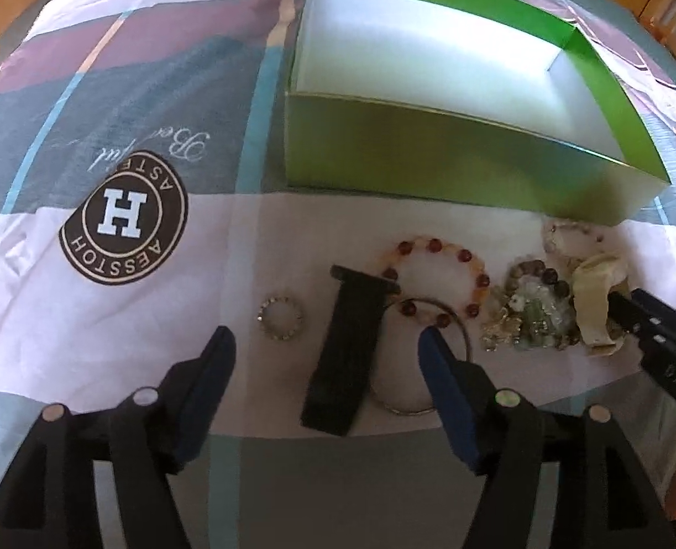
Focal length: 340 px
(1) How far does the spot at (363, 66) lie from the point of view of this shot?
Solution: The distance from the camera to the spot at (363, 66) is 9.2 inches.
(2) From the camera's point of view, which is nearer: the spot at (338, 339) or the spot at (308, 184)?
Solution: Of the spot at (338, 339) and the spot at (308, 184), the one in front from the camera's view is the spot at (338, 339).
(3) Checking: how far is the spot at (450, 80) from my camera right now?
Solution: From the look of it, the spot at (450, 80) is 9.6 inches from the camera.
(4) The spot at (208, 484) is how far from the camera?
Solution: The picture puts the spot at (208, 484) at a depth of 5.2 inches.
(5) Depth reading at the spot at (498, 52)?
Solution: The distance between the lens and the spot at (498, 52) is 10.5 inches.
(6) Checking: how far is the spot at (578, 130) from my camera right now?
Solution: The estimated depth of the spot at (578, 130) from the camera is 9.8 inches.
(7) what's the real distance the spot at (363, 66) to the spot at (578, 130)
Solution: Measured point to point, the spot at (363, 66) and the spot at (578, 130) are 8.6 inches apart.
